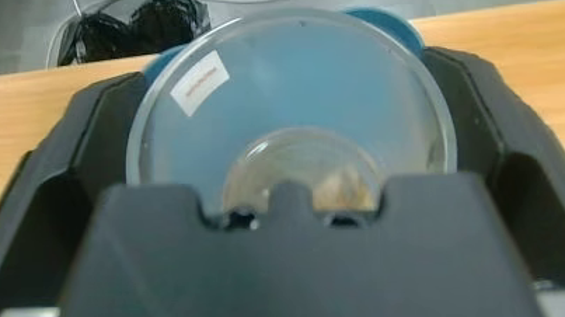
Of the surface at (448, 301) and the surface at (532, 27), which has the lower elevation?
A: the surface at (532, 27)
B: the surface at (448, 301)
A
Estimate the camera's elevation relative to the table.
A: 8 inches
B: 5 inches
A
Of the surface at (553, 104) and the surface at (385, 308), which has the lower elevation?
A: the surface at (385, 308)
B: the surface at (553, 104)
B
